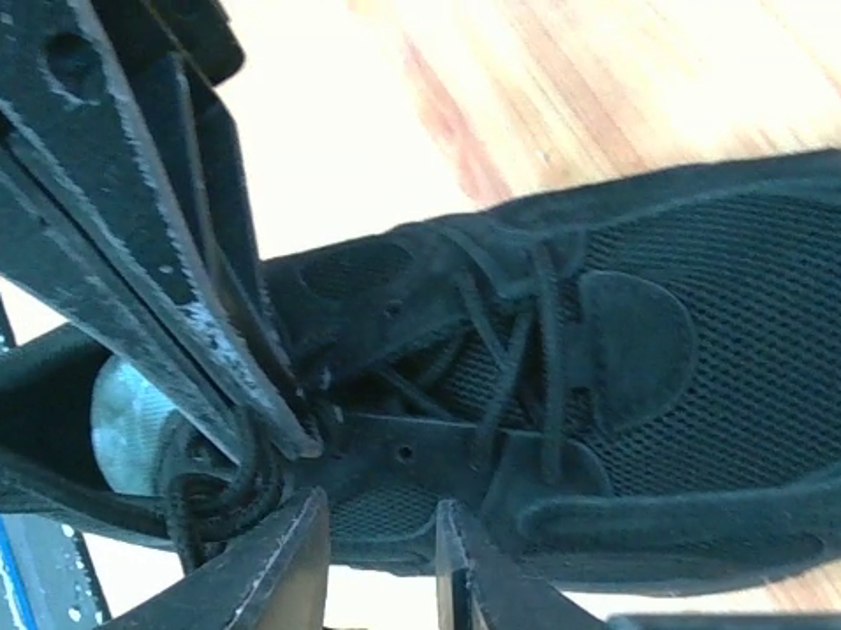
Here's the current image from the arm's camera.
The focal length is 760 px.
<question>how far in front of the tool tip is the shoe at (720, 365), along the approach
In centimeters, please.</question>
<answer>about 1.1 cm</answer>
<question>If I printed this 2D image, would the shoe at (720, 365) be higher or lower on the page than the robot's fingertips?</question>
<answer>higher</answer>
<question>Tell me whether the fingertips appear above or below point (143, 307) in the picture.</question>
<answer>below</answer>
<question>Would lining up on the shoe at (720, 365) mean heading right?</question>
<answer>yep</answer>
